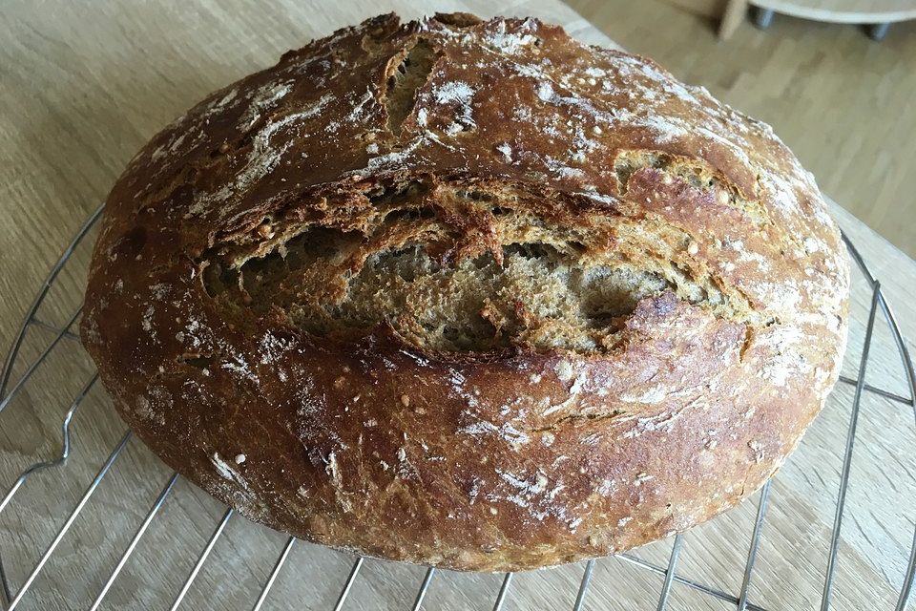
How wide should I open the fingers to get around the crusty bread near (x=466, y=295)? Maybe 265 mm.
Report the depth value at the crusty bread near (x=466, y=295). I'd say 391 mm.
